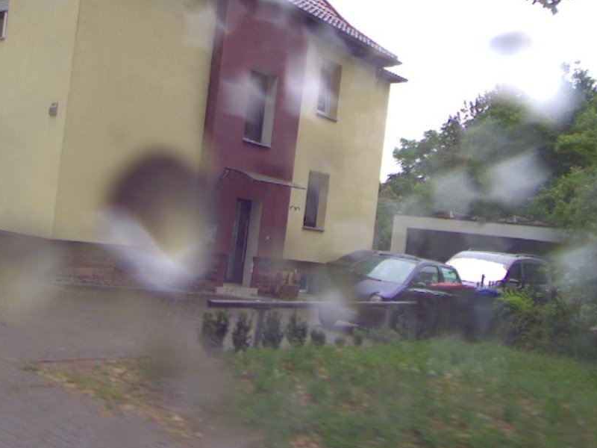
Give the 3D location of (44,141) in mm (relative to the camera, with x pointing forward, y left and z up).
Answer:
(13950, 4926, 1538)

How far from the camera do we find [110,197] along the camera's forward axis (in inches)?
572

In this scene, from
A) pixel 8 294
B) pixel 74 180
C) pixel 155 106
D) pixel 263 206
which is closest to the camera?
pixel 8 294

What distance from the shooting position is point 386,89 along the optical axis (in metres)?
23.9

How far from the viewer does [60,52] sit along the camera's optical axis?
13862 mm

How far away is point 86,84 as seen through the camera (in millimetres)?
13859

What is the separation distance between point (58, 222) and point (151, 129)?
2880 millimetres

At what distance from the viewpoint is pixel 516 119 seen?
40.8 m

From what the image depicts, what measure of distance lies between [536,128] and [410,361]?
35270 mm

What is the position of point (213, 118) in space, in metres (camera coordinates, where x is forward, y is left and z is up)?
(16.37, 1.91, 2.28)

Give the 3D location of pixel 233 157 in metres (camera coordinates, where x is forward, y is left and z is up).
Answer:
(16.86, 1.53, 1.48)

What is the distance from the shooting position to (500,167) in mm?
40795

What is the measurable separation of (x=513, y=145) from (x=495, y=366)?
33.5 metres

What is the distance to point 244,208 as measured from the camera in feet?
58.7

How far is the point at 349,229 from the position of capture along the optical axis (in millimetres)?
21632

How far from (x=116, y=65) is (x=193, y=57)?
2.16 m

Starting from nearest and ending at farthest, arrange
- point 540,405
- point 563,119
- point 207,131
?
point 540,405
point 207,131
point 563,119

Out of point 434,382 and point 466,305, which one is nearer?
point 434,382

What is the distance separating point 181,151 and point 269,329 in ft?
26.0

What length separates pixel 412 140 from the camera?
214 ft

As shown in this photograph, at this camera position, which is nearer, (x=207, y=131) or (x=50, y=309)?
(x=50, y=309)

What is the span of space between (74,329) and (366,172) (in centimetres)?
1562

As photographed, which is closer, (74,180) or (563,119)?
(74,180)
